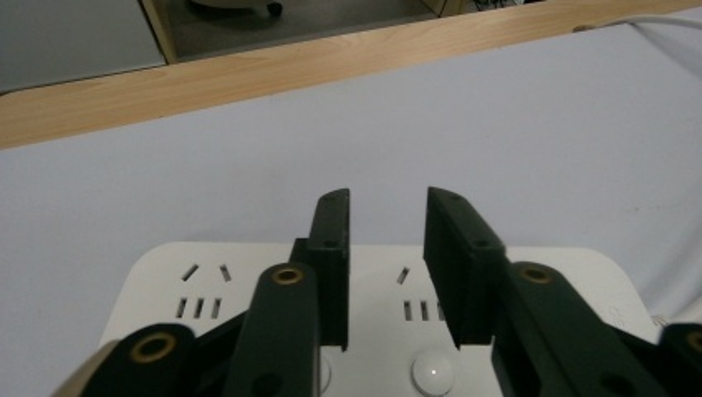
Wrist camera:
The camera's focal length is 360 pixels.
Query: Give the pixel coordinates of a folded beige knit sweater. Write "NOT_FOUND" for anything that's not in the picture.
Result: NOT_FOUND
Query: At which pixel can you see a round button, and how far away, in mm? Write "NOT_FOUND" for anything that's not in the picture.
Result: (432, 371), 121 mm
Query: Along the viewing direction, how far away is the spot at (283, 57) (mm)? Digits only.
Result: 326
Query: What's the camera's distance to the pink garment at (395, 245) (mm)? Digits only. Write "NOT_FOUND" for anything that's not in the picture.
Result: NOT_FOUND
